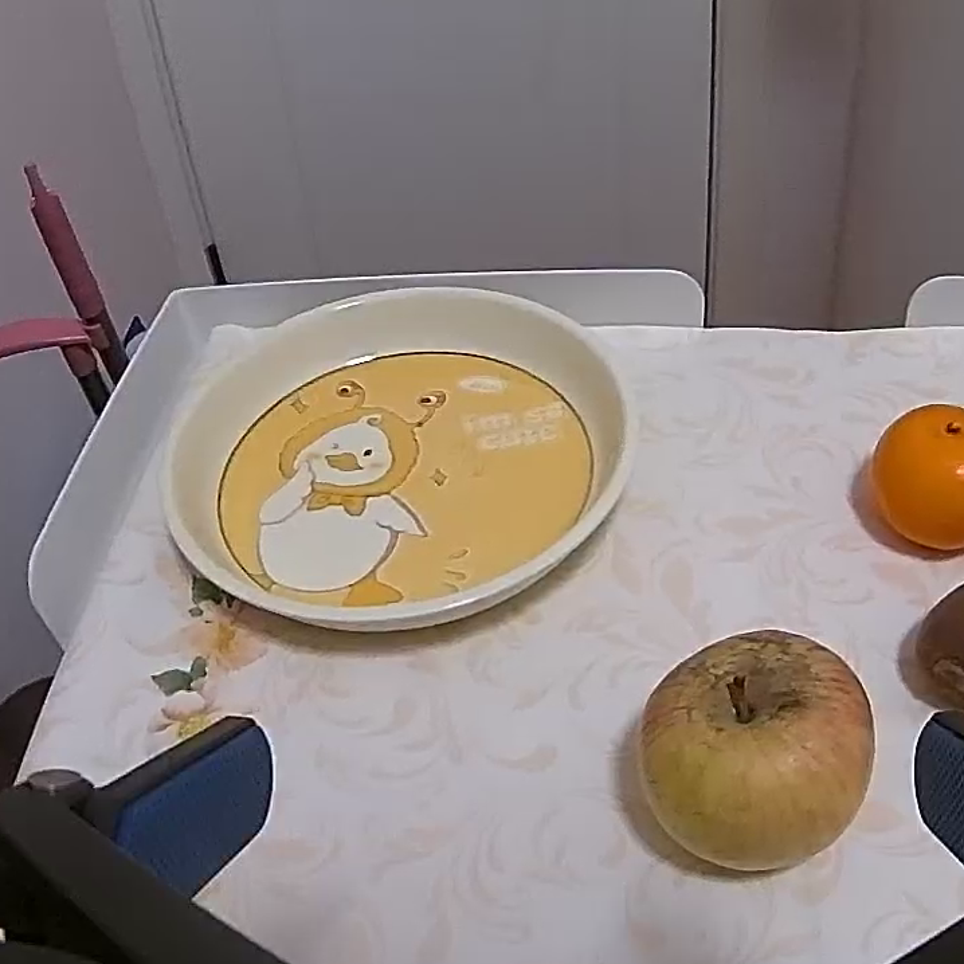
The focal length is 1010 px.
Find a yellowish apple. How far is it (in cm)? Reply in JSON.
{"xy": [759, 732], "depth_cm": 27.2}
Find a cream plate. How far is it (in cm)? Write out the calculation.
Position in the image: (408, 454)
Opposite edges: (164, 493), (630, 427)
Span in the image = √((630 - 164)² + (493 - 427)²) = 471 px
Real span ≈ 19.4 cm
Distance from the camera = focal length × real span / span in the image = 1010 × 19.4 / 471 = 41.6 cm
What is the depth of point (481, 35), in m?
1.202
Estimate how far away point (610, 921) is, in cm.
29.2
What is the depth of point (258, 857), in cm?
30.7
